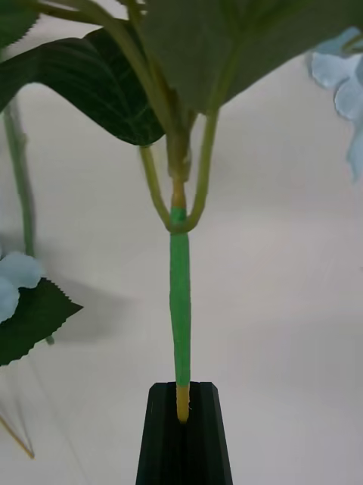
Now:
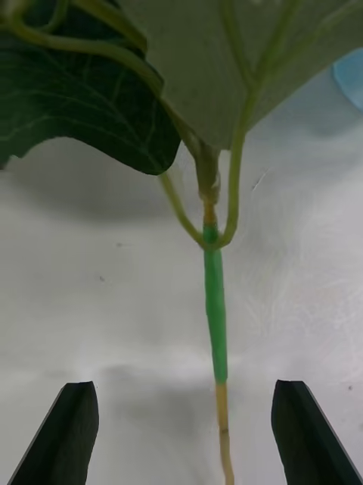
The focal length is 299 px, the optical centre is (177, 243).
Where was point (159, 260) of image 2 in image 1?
[251, 199]
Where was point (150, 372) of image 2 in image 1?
[245, 259]
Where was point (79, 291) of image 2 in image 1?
[212, 216]
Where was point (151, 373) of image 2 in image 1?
[246, 259]
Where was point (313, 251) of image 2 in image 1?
[332, 190]
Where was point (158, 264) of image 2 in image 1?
[250, 201]
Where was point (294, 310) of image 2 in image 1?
[323, 223]
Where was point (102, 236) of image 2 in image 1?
[223, 188]
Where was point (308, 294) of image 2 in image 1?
[330, 214]
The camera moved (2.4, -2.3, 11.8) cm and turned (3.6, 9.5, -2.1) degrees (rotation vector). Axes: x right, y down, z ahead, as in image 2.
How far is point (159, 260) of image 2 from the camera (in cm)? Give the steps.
Same point in image 1: (251, 199)
Lens distortion: small
With the camera's turn undone = (251, 199) rotated by (-3.6, -9.5, 2.1) degrees = (201, 221)
Shift in x = 201 − 159 = 42 px
Pixels from centre = 201 − 177 = 24 px
Depth = (focal length × move right − pixels from centre × move ahead) ÷ shift = (299 × 2.4 − 24 × 11.8) ÷ 42 = (717.6 − 283.2) ÷ 42 = 434.4 ÷ 42 = 10.3 cm
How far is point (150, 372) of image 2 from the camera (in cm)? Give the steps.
Same point in image 1: (245, 259)
Lens distortion: small
With the camera's turn undone = (245, 259) rotated by (-3.6, -9.5, 2.1) degrees = (194, 279)
Shift in y = 279 − 372 = -93 px
Pixels from centre = 279 − 243 = 36 px
Depth = (focal length × move down − pixels from centre × move ahead) ÷ shift = (299 × (-2.3) − 36 × 11.8) ÷ (-93) = (-687.7 − 424.8) ÷ (-93) = -1112.5 ÷ (-93) = 12.0 cm
